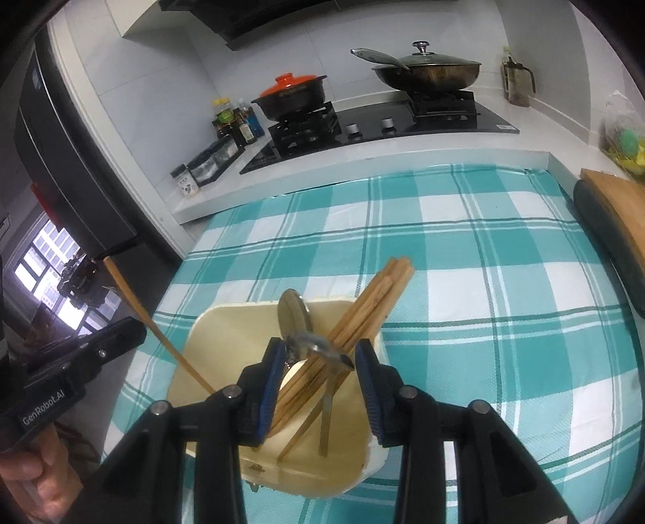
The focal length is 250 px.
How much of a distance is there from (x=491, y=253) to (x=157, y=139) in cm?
92.1

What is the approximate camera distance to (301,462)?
19.7cm

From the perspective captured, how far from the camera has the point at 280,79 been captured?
0.564 m

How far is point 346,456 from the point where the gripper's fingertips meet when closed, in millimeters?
147

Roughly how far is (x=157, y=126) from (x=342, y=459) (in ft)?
3.129

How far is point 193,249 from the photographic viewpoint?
22.43 inches

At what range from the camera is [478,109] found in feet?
1.589

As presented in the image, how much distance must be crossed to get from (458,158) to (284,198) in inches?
15.35

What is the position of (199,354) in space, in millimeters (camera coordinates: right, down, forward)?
(-105, 67, 194)

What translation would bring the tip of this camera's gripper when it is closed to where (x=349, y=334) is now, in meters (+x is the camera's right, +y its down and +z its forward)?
(0.018, -0.003, 0.015)

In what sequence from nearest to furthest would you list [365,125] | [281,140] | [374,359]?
[374,359], [365,125], [281,140]

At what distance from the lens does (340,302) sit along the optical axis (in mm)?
166

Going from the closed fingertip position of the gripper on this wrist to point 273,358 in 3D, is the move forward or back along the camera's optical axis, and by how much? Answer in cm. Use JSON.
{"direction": "back", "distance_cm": 2.8}

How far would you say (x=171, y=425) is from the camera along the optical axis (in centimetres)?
6.0

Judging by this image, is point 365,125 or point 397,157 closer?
point 397,157

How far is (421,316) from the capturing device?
10.48 inches

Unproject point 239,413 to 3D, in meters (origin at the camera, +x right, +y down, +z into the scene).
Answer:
(-0.026, 0.045, 0.071)

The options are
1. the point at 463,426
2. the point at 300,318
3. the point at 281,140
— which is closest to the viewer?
the point at 463,426

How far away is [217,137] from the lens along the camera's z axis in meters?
0.839

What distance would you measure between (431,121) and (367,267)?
0.465 meters

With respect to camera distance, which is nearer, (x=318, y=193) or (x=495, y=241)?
(x=495, y=241)

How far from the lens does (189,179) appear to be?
0.655 meters

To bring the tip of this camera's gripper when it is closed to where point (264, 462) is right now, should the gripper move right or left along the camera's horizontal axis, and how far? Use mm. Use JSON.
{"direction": "left", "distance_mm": 58}

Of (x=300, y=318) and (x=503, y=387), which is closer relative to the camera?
(x=300, y=318)

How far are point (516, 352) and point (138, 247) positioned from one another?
109.6 centimetres

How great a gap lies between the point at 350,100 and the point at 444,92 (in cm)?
44.5

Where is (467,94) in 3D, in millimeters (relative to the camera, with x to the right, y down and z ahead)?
(402, -496, 432)
